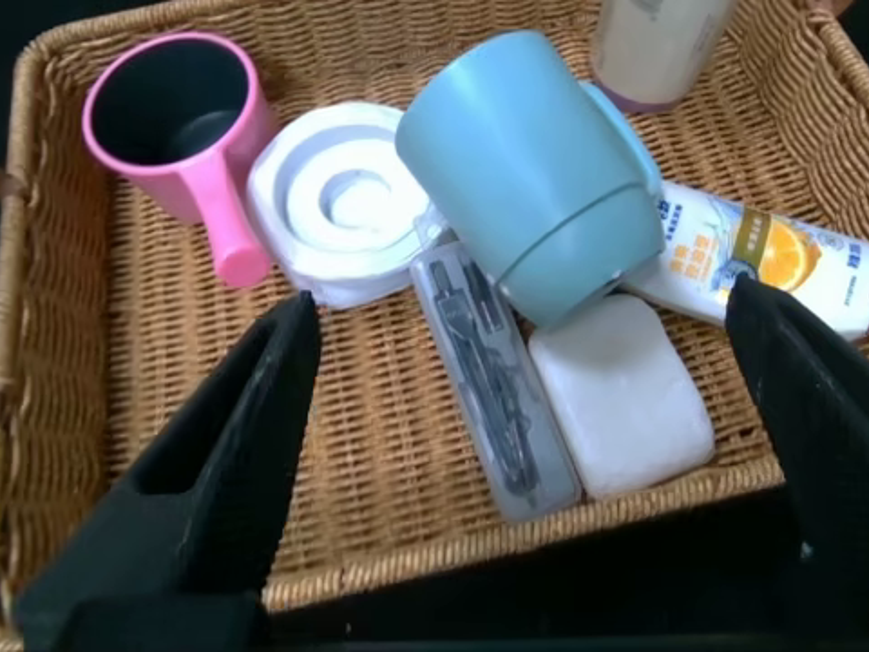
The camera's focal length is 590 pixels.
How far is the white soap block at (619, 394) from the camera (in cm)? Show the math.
Real span ≈ 5.8 cm
Edges: (558, 419), (684, 368)
Span in pixels = √((684 − 558)² + (419 − 368)²) = 136 px
Distance from the camera = focal length × real span / span in pixels = 590 × 5.8 / 136 = 25.2 cm
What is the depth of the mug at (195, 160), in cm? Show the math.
Real span ≈ 7.7 cm
Edges: (157, 201), (261, 93)
Span in pixels = √((261 − 157)² + (201 − 93)²) = 150 px
Distance from the camera = focal length × real span / span in pixels = 590 × 7.7 / 150 = 30.3 cm
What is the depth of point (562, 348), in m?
0.251
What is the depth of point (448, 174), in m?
0.212
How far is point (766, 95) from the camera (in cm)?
32.7
